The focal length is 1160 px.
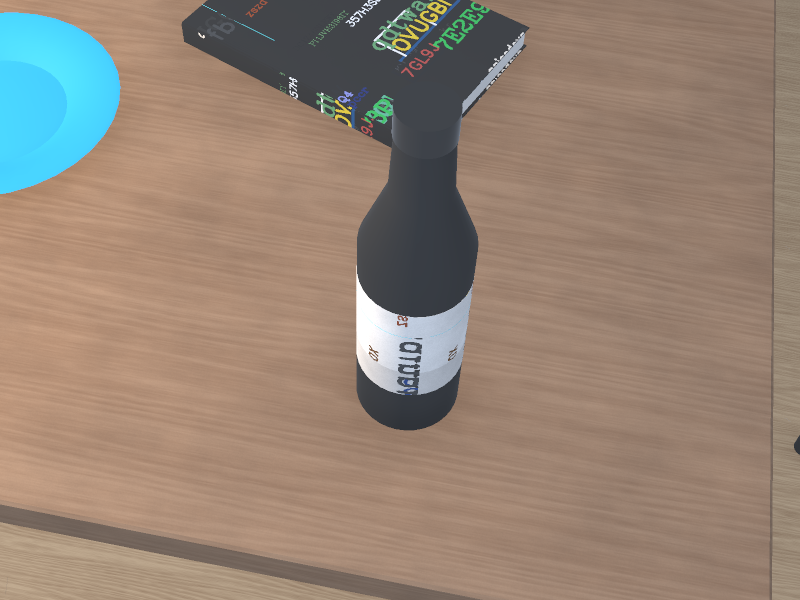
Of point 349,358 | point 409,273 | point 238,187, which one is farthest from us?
point 238,187

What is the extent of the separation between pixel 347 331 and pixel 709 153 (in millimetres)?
289

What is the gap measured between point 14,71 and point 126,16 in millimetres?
95

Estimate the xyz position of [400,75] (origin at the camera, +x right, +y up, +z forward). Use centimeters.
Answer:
(0.0, 15.6, 81.0)

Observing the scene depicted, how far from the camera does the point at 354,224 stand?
75.5 cm

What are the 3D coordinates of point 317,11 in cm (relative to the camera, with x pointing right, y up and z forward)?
(-6.0, 21.0, 84.5)

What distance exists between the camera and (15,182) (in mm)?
748

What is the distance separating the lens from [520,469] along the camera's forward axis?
656 mm

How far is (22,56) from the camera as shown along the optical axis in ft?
2.71

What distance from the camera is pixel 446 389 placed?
0.65 meters

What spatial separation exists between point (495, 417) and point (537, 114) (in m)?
0.25

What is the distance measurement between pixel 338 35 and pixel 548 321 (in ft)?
0.88

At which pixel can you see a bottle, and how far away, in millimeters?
[415,268], 549 millimeters

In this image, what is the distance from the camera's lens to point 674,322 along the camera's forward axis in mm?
718

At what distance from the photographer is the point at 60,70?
2.683 feet

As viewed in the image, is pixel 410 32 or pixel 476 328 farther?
pixel 410 32

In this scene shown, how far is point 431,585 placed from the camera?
615 mm
